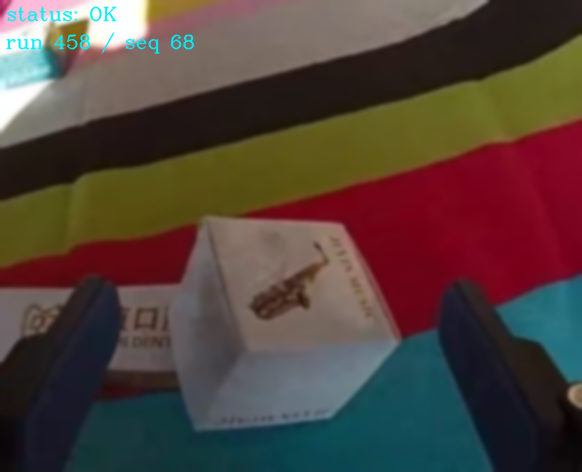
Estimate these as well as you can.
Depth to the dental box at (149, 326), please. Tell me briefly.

The depth is 15.4 centimeters.

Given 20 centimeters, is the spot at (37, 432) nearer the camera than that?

Yes

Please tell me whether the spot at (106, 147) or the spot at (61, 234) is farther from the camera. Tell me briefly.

Farther: the spot at (106, 147)

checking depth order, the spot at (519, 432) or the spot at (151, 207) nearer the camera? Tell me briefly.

That would be the spot at (519, 432).

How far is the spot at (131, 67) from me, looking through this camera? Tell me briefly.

Somewhere near 27.8 centimeters.

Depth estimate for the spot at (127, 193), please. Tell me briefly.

Looks like 21.4 centimeters.

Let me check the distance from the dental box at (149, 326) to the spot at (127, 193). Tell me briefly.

roughly 7.8 centimeters

